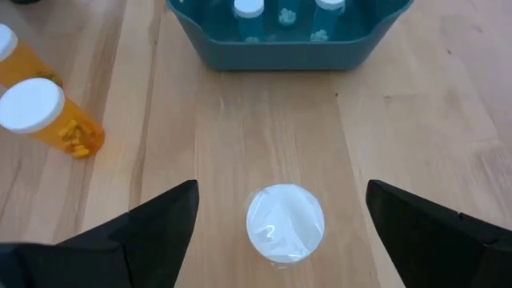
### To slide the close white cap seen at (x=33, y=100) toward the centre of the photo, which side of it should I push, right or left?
left

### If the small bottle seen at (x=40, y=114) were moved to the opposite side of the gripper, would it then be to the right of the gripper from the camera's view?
yes

